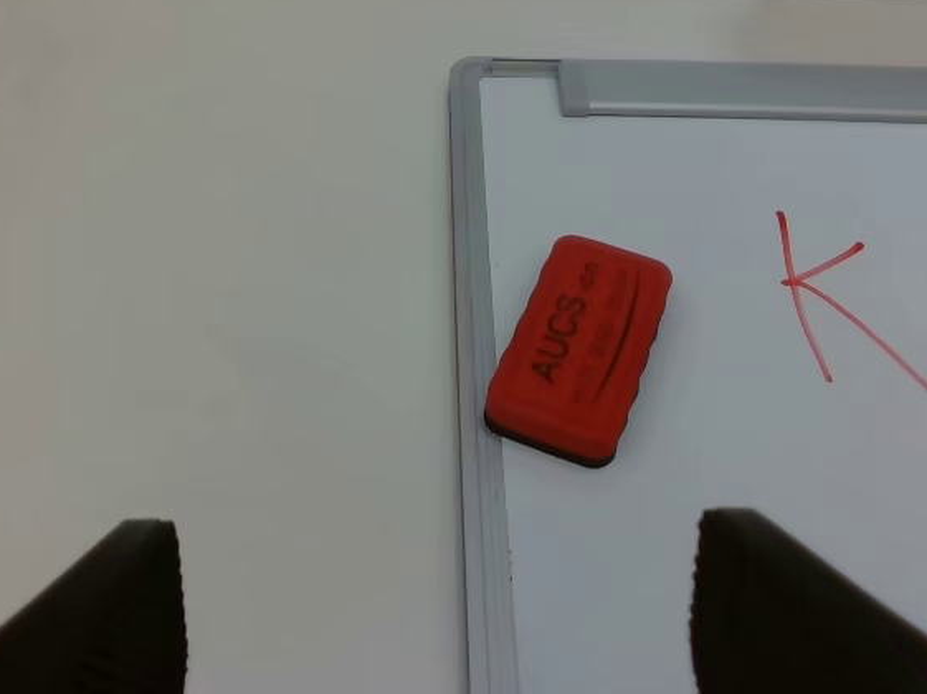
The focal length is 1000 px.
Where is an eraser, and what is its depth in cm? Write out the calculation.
Pixel: (582, 349)
Edges: (517, 325), (642, 371)
Size in the image = √((642 − 517)² + (371 − 325)²) = 133 px
Actual size ≈ 5.6 cm
Distance from the camera = focal length × actual size ÷ size in the image = 1000 × 5.6 ÷ 133 = 42.1 cm
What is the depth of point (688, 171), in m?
0.541
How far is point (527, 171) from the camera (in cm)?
54.0
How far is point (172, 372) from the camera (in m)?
0.451
